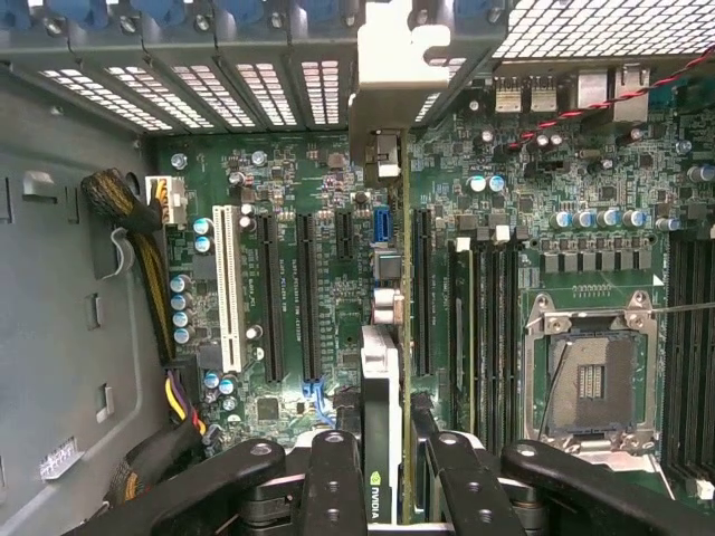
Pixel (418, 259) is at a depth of 23.5 centimeters.
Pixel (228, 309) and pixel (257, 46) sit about 13.7 centimeters from each other.
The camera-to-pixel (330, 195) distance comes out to 23.3 centimeters.
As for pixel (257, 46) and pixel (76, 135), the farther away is pixel (76, 135).
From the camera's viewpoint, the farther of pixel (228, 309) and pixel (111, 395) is pixel (228, 309).
